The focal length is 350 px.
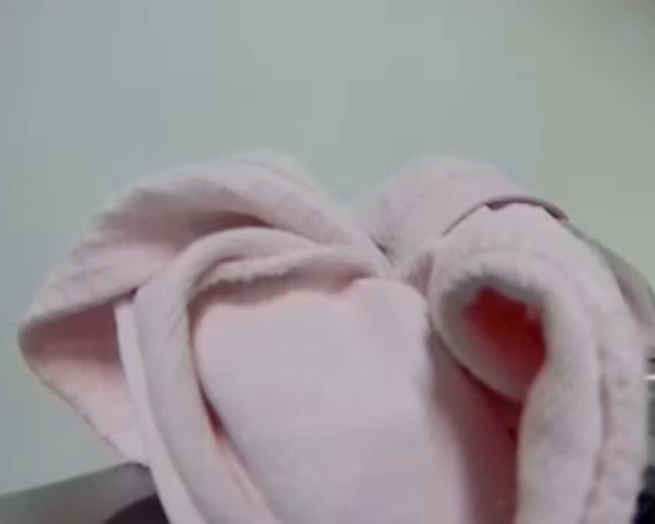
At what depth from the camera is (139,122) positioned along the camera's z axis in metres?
0.61

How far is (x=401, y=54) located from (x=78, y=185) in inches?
27.16

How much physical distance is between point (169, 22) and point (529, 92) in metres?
0.84

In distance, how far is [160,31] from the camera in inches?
24.27

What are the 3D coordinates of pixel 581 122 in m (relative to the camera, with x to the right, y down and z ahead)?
(0.676, -0.390, 0.767)

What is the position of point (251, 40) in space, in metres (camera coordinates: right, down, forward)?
(-0.164, -0.438, 0.647)

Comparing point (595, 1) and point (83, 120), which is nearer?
point (83, 120)

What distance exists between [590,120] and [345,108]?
704 mm

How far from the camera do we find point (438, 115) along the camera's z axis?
0.70 meters

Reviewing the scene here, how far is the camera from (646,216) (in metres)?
0.79

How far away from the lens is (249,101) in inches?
25.31

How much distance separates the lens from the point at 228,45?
2.096 ft

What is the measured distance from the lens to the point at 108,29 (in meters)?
0.60

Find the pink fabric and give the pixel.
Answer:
(366,466)

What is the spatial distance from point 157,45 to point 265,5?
231 mm

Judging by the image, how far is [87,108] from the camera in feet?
1.94
